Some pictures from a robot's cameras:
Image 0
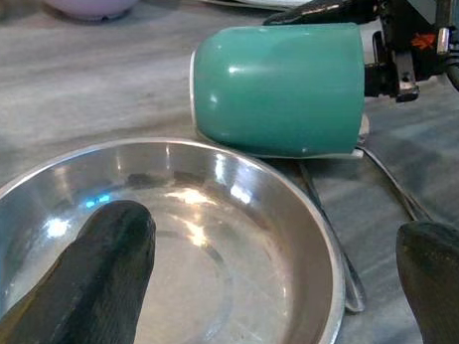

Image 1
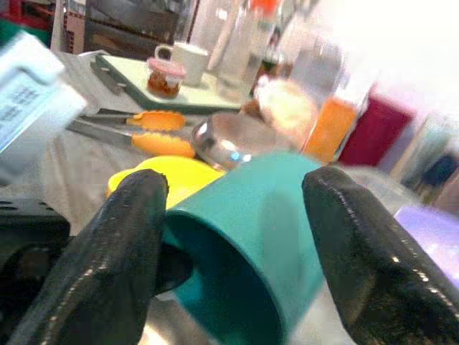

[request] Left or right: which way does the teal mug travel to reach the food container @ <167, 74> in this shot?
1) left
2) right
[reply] 1) left
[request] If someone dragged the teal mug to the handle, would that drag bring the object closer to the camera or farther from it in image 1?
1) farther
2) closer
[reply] 1) farther
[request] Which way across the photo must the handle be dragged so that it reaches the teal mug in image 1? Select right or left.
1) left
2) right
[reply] 2) right
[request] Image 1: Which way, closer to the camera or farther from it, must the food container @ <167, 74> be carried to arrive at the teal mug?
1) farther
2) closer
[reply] 2) closer
